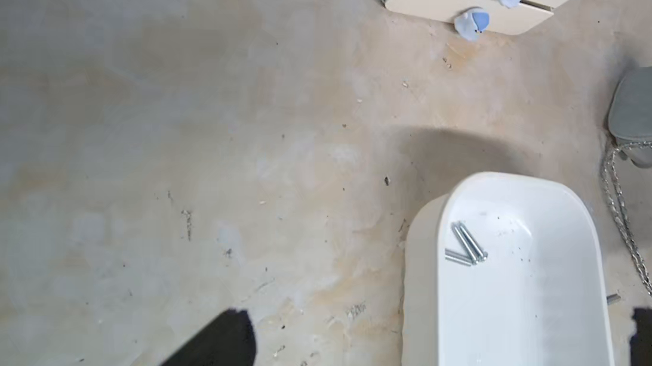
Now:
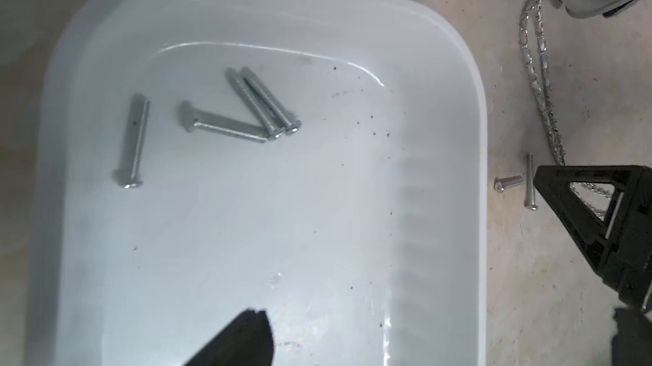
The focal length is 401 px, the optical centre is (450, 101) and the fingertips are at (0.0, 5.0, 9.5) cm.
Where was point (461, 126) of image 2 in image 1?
[583, 257]
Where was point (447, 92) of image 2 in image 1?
[570, 234]
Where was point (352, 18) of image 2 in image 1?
[521, 193]
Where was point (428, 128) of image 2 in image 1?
[557, 256]
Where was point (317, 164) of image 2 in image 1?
[494, 279]
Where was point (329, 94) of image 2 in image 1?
[496, 234]
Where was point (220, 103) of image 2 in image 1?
[450, 243]
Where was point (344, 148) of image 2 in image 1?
[506, 269]
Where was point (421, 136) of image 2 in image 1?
[552, 261]
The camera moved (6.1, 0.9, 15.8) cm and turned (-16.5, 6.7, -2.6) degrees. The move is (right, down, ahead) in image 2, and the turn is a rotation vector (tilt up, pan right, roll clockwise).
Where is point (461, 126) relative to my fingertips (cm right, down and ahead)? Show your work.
Same point in image 1: (583, 257)
Lens distortion: small
Without the rotation = (583, 257) rotated by (16.5, -6.7, 2.6) degrees = (522, 136)
Shift in x = 522 - 461 = 61 px
Pixels from centre = 522 - 450 = 72 px
Depth = (focal length · move right - pixels from centre · move ahead) / shift = (401 · 6.1 - 72 · 15.8) / 61 = (2446.1 - 1137.6) / 61 = 1308.5 / 61 = 21.5 cm
Right of the camera = (x - centre x) · depth / focal length = (461 - 450) · 21.5 / 401 = 0.6 cm
Down from the camera = (y - centre y) · depth / focal length = (126 - 101) · 21.5 / 401 = 1.3 cm
From the fingertips = (right, down, depth) - fingertips = (0.6, 1.3, 21.5) - (0.0, 5.0, 9.5) = (0.6, -3.7, 12.0) cm
Between the fingers? no
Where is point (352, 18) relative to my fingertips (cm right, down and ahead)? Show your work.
Same point in image 1: (521, 193)
Lens distortion: small
Without the rotation = (521, 193) rotated by (16.5, -6.7, 2.6) degrees = (470, 77)
Shift in x = 470 - 352 = 118 px
Pixels from centre = 470 - 450 = 20 px
Depth = (focal length · move right - pixels from centre · move ahead) / shift = (401 · 6.1 - 20 · 15.8) / 118 = (2446.1 - 316) / 118 = 2130.1 / 118 = 18.1 cm
Right of the camera ≈ -4.4 cm
Down from the camera ≈ -3.5 cm
From the fingertips = (right, down, depth) - fingertips = (-4.4, -3.5, 18.1) - (0.0, 5.0, 9.5) = (-4.4, -8.5, 8.6) cm
Between the fingers? no
